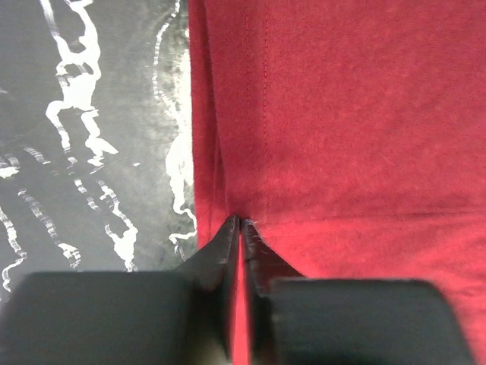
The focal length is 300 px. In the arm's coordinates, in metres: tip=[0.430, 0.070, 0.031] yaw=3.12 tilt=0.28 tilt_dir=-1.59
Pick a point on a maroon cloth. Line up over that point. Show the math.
Maroon cloth: pixel (339, 113)
Spot straight below the gripper: (240, 207)
Gap right in the image ≈ 0.042 m
Gap up in the image ≈ 0.055 m
Image right, in the arm's axes = (cos(yaw), sin(yaw)) = (cos(3.12), sin(3.12)) = (-1.000, 0.022)
Image up, in the arm's axes = (-sin(yaw), cos(yaw)) = (-0.022, -1.000)
Move = gap right × image right + gap up × image up = 0.042 × (-1.000, 0.022) + 0.055 × (-0.022, -1.000) = (-0.043, -0.054) m
Goal = tip + move = (0.430, 0.070) + (-0.043, -0.054) = (0.387, 0.016) m
Length of the move = √((-0.043)² + (-0.054)²) = 0.069 m
Lined up already (within 0.02 m)? 0.069 ≥ 0.02, so no
